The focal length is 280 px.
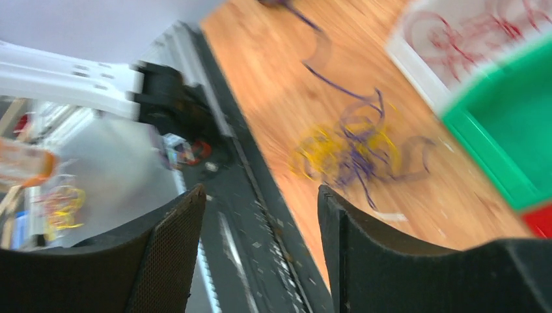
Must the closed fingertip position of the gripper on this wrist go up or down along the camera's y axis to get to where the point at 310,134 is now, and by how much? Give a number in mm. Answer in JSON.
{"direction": "up", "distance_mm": 49}

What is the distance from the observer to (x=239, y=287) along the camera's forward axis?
39.0 cm

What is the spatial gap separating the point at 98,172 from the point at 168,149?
0.695ft

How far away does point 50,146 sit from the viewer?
29.69 inches

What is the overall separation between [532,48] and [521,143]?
0.099 metres

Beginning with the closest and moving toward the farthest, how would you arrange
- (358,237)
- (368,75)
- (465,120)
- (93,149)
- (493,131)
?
(358,237) < (465,120) < (493,131) < (368,75) < (93,149)

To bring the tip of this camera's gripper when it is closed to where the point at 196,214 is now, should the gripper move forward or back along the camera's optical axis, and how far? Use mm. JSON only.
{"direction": "back", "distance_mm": 21}

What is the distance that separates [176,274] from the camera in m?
0.103

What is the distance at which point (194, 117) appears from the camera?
1.495ft

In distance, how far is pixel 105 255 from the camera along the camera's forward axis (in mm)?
60

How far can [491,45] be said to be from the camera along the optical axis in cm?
33.5

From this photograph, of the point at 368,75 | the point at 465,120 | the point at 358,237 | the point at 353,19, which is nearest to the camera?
the point at 358,237

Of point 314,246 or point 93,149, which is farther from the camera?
point 93,149

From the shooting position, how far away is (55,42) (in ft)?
1.935

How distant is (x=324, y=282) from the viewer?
1.149ft

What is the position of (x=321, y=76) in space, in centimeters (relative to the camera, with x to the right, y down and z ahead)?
(7.5, -12.3, 44.0)

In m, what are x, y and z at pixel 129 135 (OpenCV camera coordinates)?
(-0.316, -0.042, 0.611)

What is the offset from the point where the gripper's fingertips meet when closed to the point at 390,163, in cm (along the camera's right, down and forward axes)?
(15.4, -0.8, 20.3)

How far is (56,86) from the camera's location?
0.339 m

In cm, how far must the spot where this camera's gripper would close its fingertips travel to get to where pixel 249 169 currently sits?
31.0

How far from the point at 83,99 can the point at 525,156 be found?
52.4 centimetres

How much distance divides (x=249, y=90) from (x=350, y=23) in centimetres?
19.9

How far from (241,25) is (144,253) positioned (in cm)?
56.4

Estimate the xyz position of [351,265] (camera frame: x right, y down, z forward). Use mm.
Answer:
(24, 34, 87)

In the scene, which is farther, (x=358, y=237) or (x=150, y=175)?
(x=150, y=175)

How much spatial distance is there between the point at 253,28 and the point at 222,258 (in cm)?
42.1

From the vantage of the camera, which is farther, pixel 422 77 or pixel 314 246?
pixel 314 246
